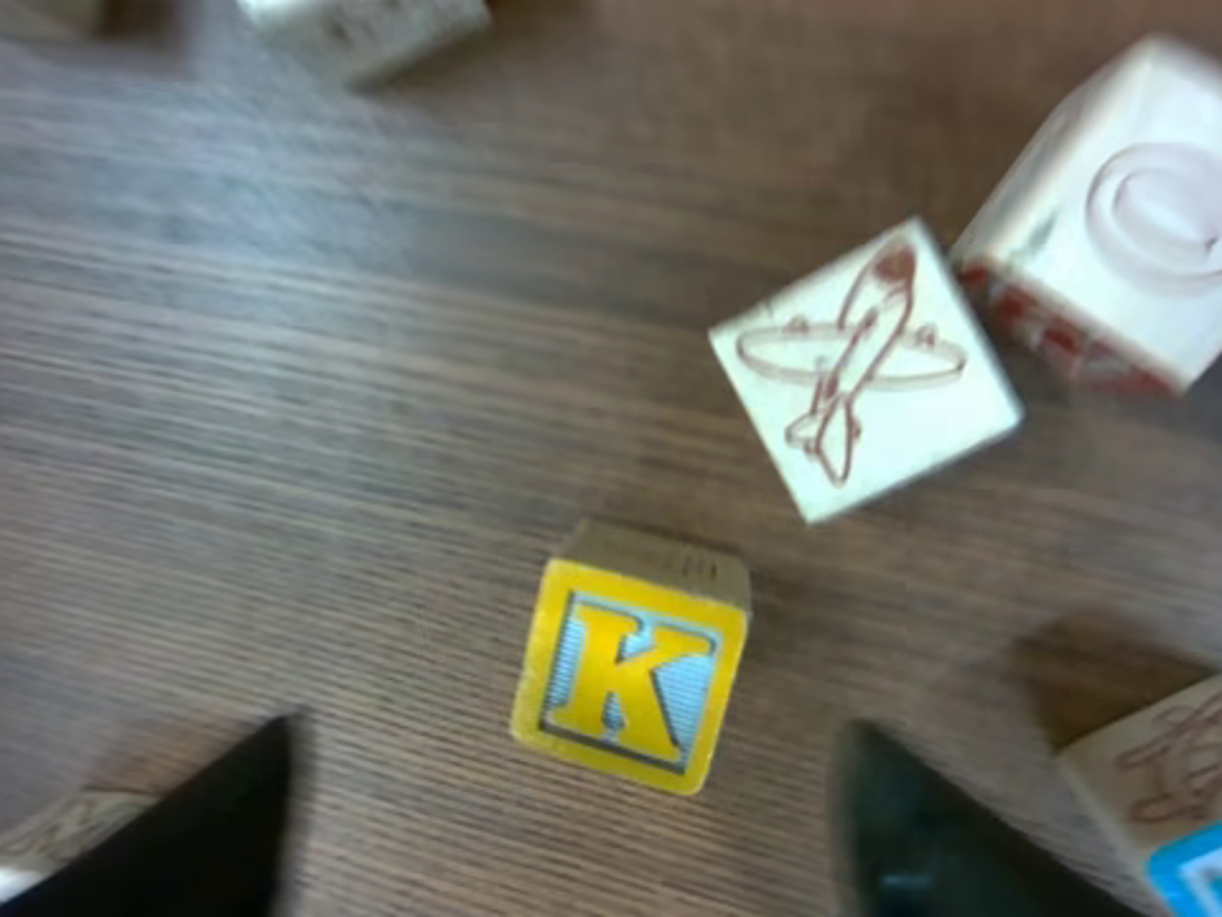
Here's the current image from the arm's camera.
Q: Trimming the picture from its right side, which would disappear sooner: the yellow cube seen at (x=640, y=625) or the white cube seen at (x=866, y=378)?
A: the white cube
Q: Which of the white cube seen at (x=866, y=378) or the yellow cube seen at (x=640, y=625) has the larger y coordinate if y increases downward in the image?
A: the yellow cube
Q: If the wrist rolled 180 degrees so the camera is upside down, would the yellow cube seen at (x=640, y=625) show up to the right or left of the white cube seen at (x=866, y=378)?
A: right
